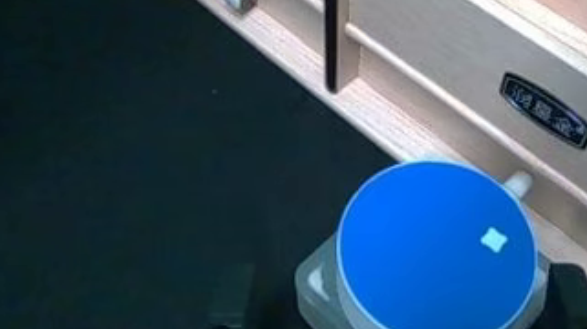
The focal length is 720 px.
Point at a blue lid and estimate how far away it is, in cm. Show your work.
Position in the image: (436, 242)
Endpoints: (336, 242), (536, 264)
Apparent size = sqrt((536 - 336)**2 + (264 - 242)**2) = 201 px
Real size ~ 5.3 cm
Distance = focal length * real size / apparent size = 720 * 5.3 / 201 = 19.0 cm
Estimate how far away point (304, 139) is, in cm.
27.5
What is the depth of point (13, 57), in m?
0.294
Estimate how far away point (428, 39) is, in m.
0.230
